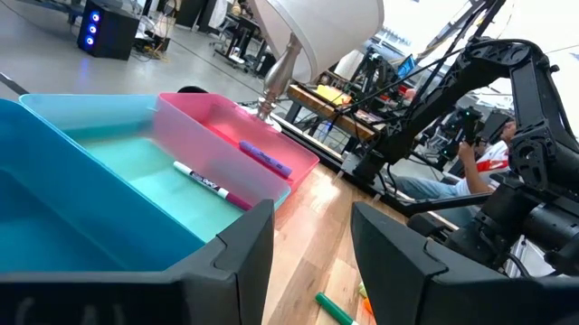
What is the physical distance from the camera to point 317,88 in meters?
2.18

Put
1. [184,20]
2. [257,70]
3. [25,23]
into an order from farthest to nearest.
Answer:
1. [184,20]
2. [257,70]
3. [25,23]

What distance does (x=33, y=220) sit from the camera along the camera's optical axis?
248 millimetres

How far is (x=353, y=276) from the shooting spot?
406mm

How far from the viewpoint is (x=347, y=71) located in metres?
2.67

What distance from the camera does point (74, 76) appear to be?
2.41 metres

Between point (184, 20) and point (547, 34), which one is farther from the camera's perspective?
point (184, 20)

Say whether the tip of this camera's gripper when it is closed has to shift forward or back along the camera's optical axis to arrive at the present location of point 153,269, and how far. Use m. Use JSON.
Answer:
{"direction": "forward", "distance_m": 0.134}

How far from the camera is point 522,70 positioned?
1.451ft

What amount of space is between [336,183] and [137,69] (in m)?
3.31

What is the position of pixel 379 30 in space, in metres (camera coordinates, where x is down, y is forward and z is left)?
(-0.293, 0.632, -0.191)

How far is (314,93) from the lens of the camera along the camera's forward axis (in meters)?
2.01

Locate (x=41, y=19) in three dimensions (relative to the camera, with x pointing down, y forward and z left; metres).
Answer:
(-1.592, 3.169, 2.724)

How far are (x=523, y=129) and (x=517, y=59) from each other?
128mm

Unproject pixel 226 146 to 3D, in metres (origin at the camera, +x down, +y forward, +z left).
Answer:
(-0.026, 0.412, 0.090)

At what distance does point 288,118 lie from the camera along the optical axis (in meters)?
1.95

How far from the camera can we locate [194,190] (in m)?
0.40

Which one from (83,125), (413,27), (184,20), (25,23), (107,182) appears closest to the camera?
(107,182)

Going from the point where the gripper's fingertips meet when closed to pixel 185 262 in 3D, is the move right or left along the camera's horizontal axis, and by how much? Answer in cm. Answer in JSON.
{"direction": "left", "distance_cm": 3.2}

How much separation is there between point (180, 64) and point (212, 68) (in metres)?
0.62

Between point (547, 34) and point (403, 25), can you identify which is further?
point (403, 25)

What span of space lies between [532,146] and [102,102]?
546mm

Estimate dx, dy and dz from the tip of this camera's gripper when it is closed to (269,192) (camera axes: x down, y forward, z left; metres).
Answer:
(0.019, 0.293, 0.040)

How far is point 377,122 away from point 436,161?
0.47 m

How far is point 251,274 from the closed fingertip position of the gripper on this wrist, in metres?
0.05

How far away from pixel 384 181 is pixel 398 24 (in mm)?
3884
